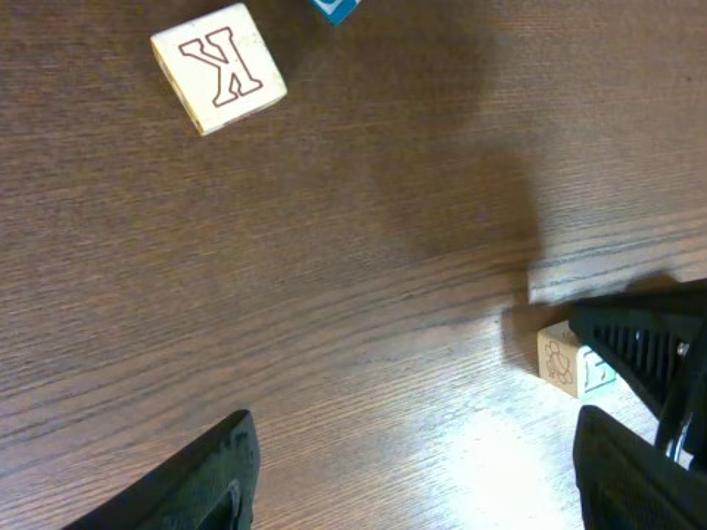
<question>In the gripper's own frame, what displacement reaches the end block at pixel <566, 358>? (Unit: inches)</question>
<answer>The hand-frame displacement from the fingertips to the end block at pixel <566, 358> is 3.0 in right, 3.1 in down and 5.1 in forward.</answer>
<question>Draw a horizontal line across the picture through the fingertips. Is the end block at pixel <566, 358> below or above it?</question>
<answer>In the picture, the end block at pixel <566, 358> is above the fingertips.</answer>
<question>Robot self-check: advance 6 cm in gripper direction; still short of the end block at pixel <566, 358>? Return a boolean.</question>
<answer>true</answer>
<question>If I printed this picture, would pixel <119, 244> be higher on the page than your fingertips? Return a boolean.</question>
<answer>True.</answer>
